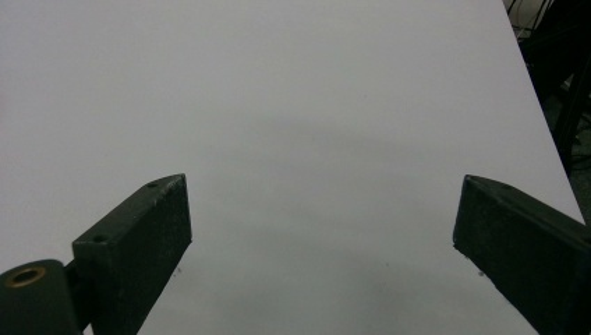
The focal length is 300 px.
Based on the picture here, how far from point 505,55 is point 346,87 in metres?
0.129

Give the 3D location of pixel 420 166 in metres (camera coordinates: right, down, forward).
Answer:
(0.064, -0.001, 0.152)

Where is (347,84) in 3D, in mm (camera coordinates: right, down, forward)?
(33, -52, 187)

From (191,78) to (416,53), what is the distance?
15.3 centimetres

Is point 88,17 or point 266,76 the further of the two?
point 88,17

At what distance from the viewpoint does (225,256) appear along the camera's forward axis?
0.393ft

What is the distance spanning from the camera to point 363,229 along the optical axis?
13.0cm

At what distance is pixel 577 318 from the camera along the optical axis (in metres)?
0.061

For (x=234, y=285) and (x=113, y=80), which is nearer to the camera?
(x=234, y=285)

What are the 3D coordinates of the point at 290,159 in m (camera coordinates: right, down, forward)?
(-0.002, -0.004, 0.150)

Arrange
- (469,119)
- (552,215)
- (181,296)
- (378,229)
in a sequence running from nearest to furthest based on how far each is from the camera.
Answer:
(552,215) < (181,296) < (378,229) < (469,119)

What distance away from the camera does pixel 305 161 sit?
15.0cm

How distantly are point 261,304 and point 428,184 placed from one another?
0.095 meters

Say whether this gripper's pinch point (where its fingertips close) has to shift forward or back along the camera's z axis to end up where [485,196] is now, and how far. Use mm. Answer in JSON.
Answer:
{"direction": "back", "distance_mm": 33}

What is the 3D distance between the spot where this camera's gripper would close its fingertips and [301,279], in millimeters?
35

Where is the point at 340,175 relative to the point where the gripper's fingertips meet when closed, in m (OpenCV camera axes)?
(0.013, -0.005, 0.034)

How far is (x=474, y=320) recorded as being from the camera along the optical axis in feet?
0.364

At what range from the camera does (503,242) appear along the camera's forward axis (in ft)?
0.239

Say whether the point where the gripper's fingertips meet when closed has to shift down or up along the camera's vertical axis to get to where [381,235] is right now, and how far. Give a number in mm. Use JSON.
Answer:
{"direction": "down", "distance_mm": 20}

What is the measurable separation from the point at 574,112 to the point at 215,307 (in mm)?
865

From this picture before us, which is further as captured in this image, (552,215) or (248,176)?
(248,176)

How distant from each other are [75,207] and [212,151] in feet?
0.205

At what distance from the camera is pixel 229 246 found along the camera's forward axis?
12.2cm

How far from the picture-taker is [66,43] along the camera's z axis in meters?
0.195

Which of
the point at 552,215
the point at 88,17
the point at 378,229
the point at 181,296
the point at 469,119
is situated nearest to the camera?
the point at 552,215

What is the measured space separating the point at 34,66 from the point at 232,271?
178 millimetres

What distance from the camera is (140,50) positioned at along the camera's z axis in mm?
195
